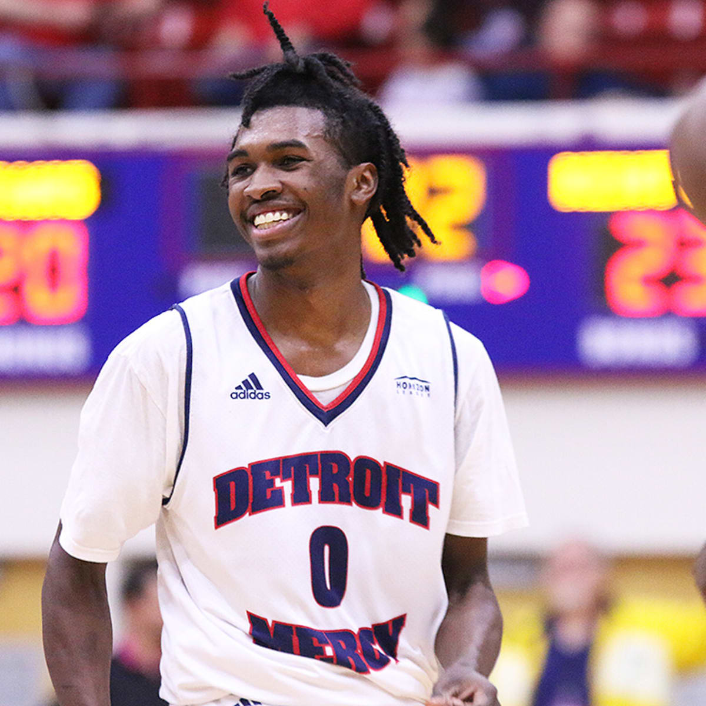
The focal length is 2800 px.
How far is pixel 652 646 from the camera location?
39.7 ft

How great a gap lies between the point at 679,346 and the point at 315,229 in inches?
308

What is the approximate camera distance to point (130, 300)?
535 inches

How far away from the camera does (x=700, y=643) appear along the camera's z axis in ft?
42.4

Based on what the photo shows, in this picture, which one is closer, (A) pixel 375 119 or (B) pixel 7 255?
(A) pixel 375 119

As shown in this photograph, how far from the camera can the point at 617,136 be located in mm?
13516

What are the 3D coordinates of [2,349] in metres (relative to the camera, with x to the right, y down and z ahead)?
(-1.72, -0.02, 13.76)

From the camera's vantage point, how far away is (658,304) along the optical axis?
13.2 m

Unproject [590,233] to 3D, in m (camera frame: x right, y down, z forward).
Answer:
(1.12, -0.56, 13.25)

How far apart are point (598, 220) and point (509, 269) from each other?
0.48m

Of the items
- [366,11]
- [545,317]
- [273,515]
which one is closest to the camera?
[273,515]

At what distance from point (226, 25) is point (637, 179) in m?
3.97

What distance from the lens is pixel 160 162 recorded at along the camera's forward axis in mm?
13797

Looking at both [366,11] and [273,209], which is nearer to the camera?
[273,209]

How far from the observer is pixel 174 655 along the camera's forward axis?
5469mm

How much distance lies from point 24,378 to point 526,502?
101 inches

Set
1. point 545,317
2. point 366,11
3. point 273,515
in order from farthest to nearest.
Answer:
point 366,11, point 545,317, point 273,515

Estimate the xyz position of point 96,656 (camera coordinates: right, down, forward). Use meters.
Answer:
(-0.50, 0.59, 5.47)

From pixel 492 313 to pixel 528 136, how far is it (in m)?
0.96

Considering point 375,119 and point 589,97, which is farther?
point 589,97

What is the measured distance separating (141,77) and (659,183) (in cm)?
350

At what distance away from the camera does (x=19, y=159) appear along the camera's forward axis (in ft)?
45.5

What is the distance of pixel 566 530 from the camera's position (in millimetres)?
13648
